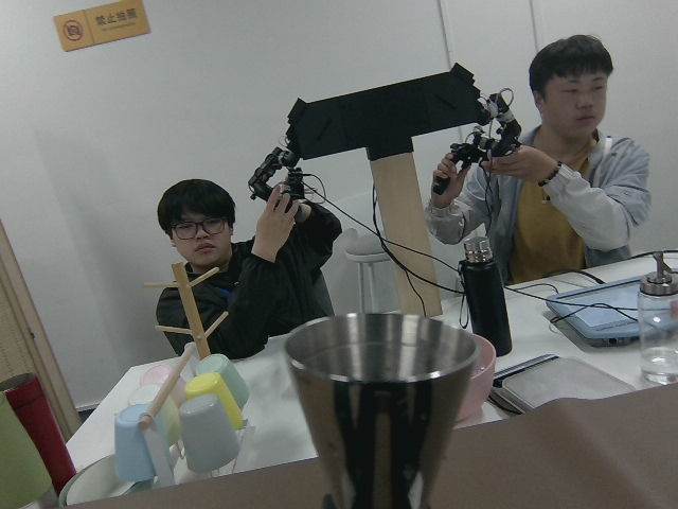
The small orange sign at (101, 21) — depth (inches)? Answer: Roughly 84.4 in.
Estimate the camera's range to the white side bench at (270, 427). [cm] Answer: Its depth is about 87.3 cm.
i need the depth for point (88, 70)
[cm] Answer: I'd say 219.1 cm.
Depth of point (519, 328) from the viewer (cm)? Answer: I'd estimate 104.0 cm.
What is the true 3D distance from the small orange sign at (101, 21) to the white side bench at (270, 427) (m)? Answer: It comes to 2.057 m.
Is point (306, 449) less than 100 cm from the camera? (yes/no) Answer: yes
